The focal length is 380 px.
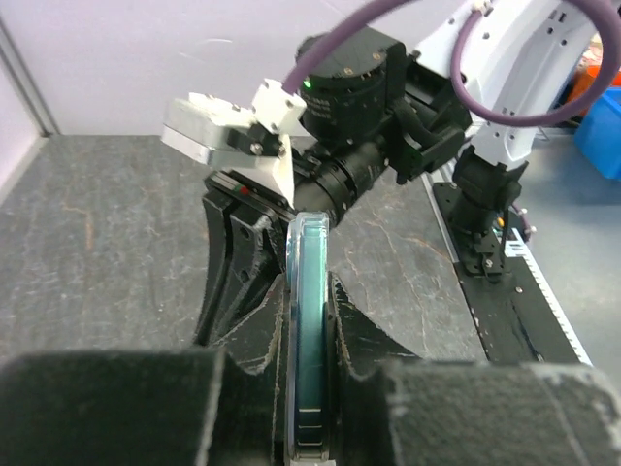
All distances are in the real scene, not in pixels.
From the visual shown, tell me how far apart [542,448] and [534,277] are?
1.973 feet

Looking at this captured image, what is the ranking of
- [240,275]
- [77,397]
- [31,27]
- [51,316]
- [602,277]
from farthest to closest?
[31,27]
[602,277]
[51,316]
[240,275]
[77,397]

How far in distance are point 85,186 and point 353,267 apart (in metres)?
0.469

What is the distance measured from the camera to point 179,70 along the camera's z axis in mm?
703

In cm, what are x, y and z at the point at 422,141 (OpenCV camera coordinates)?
(8.0, -7.0, 28.6)

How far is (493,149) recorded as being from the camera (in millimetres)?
480

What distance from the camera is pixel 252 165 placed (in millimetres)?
203

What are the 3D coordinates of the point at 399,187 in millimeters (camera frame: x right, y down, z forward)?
(147, -82, 674)

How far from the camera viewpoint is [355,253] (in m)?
0.568

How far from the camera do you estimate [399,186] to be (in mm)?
677

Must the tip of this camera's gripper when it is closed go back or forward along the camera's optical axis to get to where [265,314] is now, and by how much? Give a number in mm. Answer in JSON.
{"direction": "back", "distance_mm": 48}

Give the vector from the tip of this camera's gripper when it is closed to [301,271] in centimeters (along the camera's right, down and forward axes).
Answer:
(-0.3, -0.7, -3.2)

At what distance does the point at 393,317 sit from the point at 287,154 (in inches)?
13.75

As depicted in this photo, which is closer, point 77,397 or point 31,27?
point 77,397

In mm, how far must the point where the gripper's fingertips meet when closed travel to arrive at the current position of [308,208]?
107

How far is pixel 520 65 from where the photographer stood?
0.419 meters

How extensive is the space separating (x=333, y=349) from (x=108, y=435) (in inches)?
2.97

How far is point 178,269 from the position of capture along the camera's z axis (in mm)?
534

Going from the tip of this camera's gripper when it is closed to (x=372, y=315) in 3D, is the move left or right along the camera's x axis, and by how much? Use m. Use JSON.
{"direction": "right", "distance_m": 0.075}

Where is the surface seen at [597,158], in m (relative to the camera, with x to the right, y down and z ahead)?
(0.547, -0.147, 0.731)

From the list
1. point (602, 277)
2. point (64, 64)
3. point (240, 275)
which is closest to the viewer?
point (240, 275)

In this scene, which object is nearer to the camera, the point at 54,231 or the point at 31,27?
the point at 54,231

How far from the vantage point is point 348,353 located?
73 mm

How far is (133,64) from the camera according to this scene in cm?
68.9

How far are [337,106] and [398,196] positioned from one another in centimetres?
45.0

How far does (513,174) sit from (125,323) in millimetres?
533

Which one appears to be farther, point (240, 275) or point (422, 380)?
point (240, 275)
